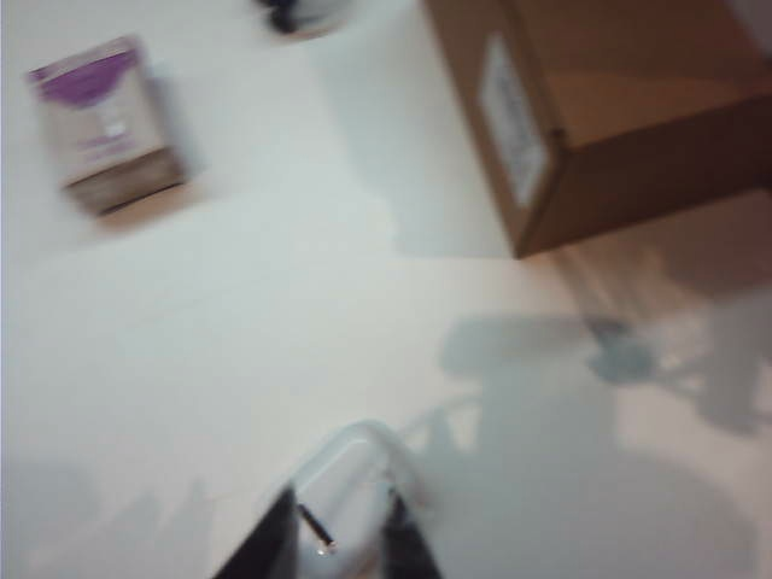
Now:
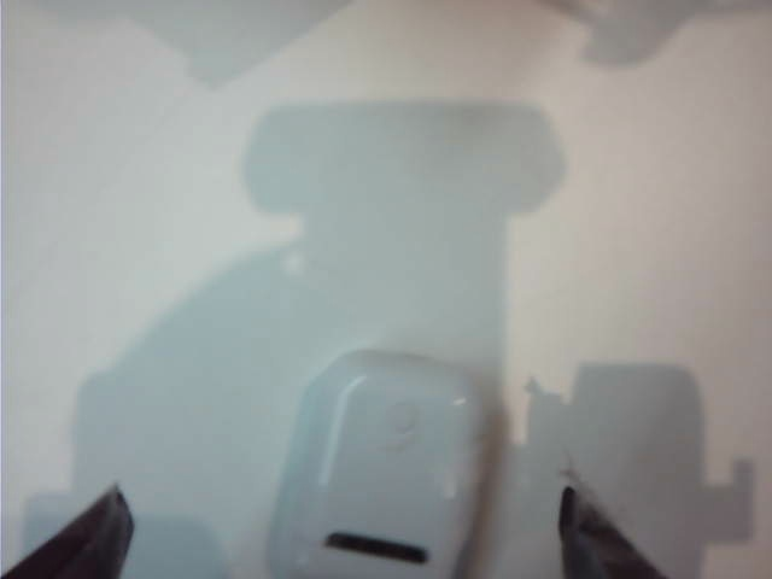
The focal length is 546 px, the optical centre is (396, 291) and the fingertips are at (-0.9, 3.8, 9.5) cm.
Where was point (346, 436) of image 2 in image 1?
[337, 463]
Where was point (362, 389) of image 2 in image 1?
[359, 445]
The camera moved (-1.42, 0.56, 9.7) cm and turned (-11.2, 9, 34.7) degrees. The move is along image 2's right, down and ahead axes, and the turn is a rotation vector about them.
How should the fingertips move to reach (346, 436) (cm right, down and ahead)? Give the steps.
Same point in image 1: (337, 463)
Lens distortion: small
With the camera's turn undone = (337, 463) rotated by (11.2, -9, -34.7) degrees = (334, 386)
Disparity in y = 386 - 436 = -50 px
Pixels from centre = 386 - 291 = 95 px
Depth = (focal length * move down - pixels from centre * move ahead) / disparity = (546 * 0.56 - 95 * 9.7) / (-50) = (305.76 - 921.5) / (-50) = -615.74 / (-50) = 12.3 cm
Right of the camera = (x - centre x) * depth / focal length = (346 - 396) * 12.3 / 546 = -1.1 cm
Down from the camera = (y - centre y) * depth / focal length = (436 - 291) * 12.3 / 546 = 3.3 cm
From the fingertips = (right, down, depth) - fingertips = (-1.1, 3.3, 12.3) - (-0.9, 3.8, 9.5) = (-0.2, -0.5, 2.8) cm
Between the fingers? no
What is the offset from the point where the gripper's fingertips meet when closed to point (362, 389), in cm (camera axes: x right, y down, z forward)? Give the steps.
Same point in image 1: (359, 445)
Lens distortion: small
With the camera's turn undone = (359, 445) rotated by (11.2, -9, -34.7) degrees = (341, 360)
Disparity in y = 360 - 389 = -29 px
Pixels from centre = 360 - 291 = 69 px
Depth = (focal length * move down - pixels from centre * move ahead) / disparity = (546 * 0.56 - 69 * 9.7) / (-29) = (305.76 - 669.3) / (-29) = -363.54 / (-29) = 12.5 cm
Right of the camera = (x - centre x) * depth / focal length = (362 - 396) * 12.5 / 546 = -0.8 cm
Down from the camera = (y - centre y) * depth / focal length = (389 - 291) * 12.5 / 546 = 2.2 cm
From the fingertips = (right, down, depth) - fingertips = (-0.8, 2.2, 12.5) - (-0.9, 3.8, 9.5) = (0.1, -1.6, 3.0) cm
Between the fingers? no
